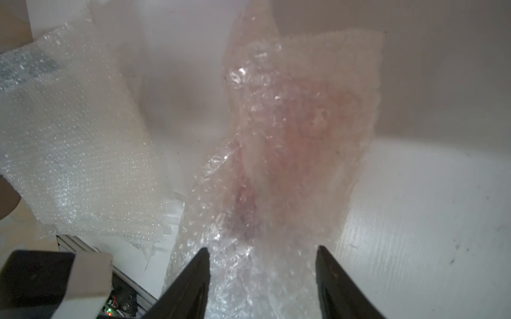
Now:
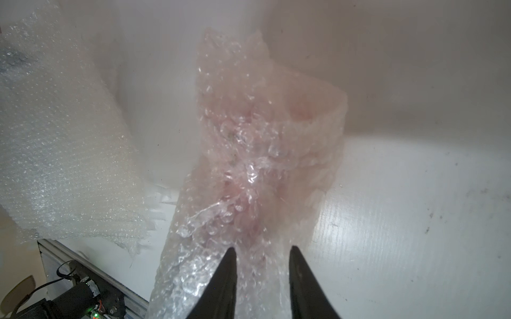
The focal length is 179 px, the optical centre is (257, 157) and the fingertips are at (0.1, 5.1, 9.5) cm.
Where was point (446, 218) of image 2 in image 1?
[474, 251]
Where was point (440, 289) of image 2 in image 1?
out of view
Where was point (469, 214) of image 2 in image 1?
[498, 251]
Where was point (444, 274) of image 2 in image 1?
[468, 308]
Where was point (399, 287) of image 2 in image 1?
[419, 315]
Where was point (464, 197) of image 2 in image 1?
[494, 232]
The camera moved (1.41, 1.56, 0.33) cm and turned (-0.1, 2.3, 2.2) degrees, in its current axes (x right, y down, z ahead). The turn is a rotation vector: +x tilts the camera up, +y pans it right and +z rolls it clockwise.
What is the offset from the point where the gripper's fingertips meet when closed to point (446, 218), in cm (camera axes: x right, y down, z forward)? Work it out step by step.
Same point in image 1: (474, 251)
Lens distortion: small, but non-square pixels can throw off triangulation
Depth ≈ 13.7 cm
Right of the camera ≈ 14.6 cm
Down from the camera ≈ 4.4 cm
From the fingertips = (right, down, depth) - fingertips = (14.6, 4.4, 13.7) - (0.1, 5.1, 9.5) = (14.5, -0.7, 4.2) cm
Is that point where the fingertips would close? no
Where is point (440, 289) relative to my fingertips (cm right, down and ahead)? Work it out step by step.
Same point in image 1: out of view, so can't triangulate
Depth ≈ 14.7 cm
Right of the camera ≈ 15.1 cm
Down from the camera ≈ 10.1 cm
From the fingertips = (right, down, depth) - fingertips = (15.1, 10.1, 14.7) - (0.1, 5.1, 9.5) = (15.0, 5.0, 5.2) cm
Is that point where the fingertips would close? no
